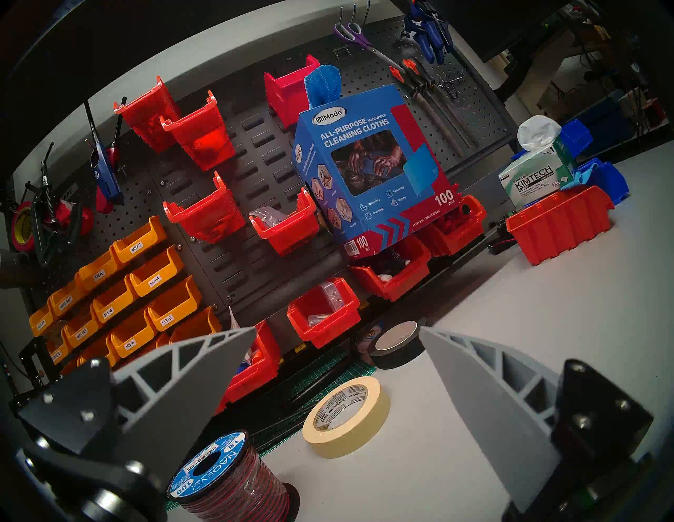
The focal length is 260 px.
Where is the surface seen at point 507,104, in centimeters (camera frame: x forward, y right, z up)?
(79.9, 61.3, 56.6)

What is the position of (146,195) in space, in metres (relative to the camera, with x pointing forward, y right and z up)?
(0.530, -0.430, 0.151)

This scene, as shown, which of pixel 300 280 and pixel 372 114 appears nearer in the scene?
pixel 372 114

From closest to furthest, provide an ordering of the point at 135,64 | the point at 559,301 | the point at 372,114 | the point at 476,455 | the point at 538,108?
the point at 476,455, the point at 559,301, the point at 372,114, the point at 135,64, the point at 538,108

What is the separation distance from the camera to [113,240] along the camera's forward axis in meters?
0.512

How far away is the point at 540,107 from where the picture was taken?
0.802m

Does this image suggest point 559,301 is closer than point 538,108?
Yes

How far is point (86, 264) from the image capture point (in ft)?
1.630

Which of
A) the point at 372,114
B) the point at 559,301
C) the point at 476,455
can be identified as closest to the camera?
the point at 476,455

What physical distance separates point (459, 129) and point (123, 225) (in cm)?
86.9

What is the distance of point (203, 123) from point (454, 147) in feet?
1.948

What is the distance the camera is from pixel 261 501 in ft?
0.631

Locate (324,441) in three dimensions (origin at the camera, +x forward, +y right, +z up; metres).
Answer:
(0.260, -0.013, -0.195)

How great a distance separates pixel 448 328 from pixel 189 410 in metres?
0.390

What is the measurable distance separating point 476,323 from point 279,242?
325 millimetres

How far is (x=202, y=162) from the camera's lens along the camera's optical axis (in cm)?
50.4

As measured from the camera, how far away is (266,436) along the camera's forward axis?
38.0 cm

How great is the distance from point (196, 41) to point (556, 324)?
112.3cm

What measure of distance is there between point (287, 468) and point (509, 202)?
0.746 metres

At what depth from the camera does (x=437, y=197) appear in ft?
1.332

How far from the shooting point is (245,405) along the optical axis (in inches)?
21.38

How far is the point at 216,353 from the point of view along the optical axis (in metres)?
0.085

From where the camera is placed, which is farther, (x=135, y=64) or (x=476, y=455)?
(x=135, y=64)
